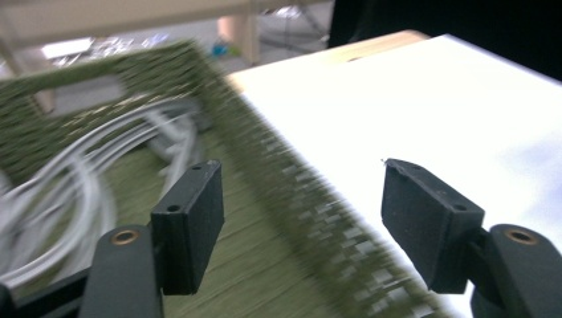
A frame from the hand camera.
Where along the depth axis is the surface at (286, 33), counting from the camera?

From where the picture was taken, the surface at (286, 33) is about 84.8 inches away.

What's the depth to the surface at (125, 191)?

The surface at (125, 191) sits 12.5 inches from the camera.

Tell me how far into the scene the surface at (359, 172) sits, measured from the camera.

From the viewpoint of this photo, the surface at (359, 172) is 14.3 inches away.

